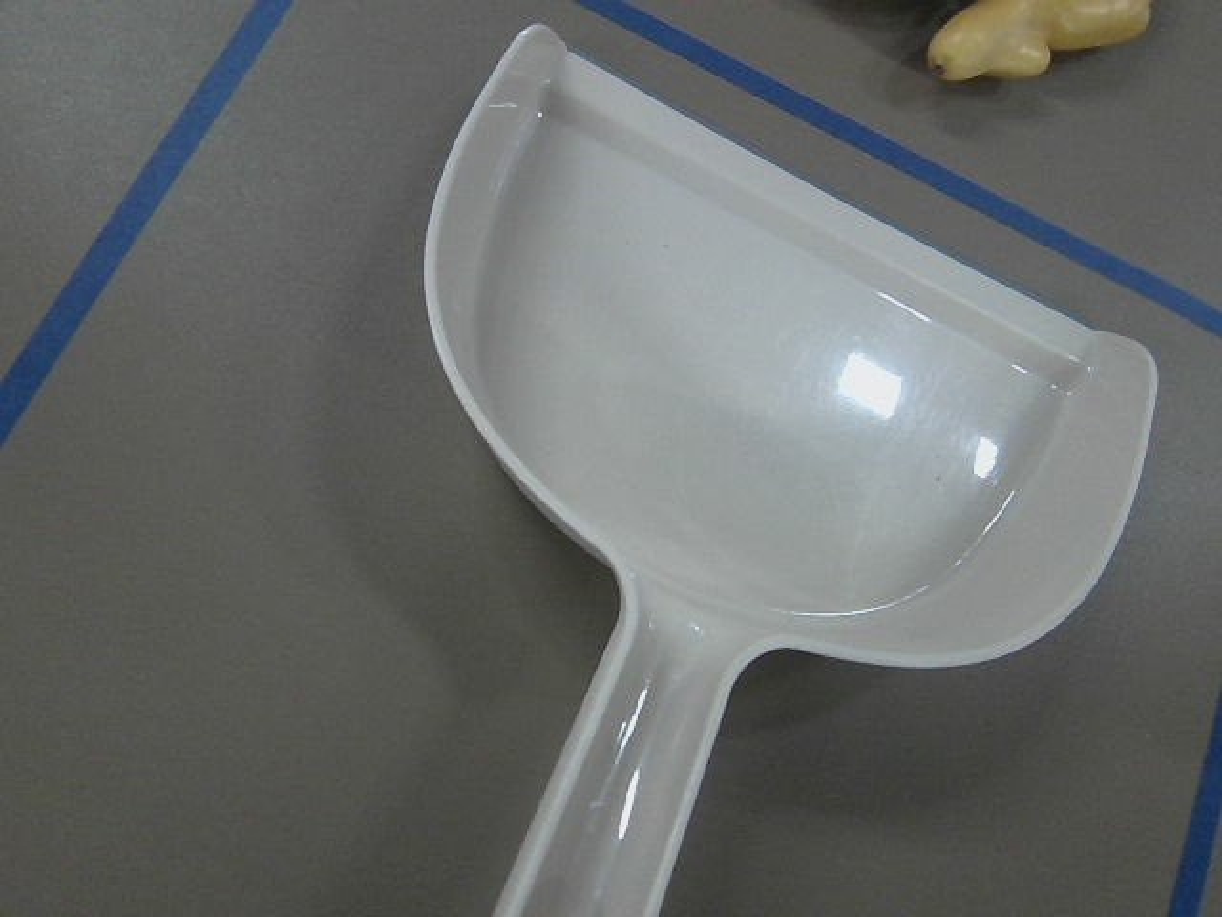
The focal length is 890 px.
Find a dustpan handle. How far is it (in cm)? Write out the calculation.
Position in the image: (604, 835)
Opposite edges: (563, 749), (691, 803)
Apparent size = √((691 − 563)² + (803 − 749)²) = 139 px
Actual size ≈ 3.0 cm
Distance from the camera = focal length × actual size / apparent size = 890 × 3.0 / 139 = 19.2 cm
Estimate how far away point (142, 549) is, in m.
0.255
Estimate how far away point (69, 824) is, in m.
0.238
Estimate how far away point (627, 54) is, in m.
0.316
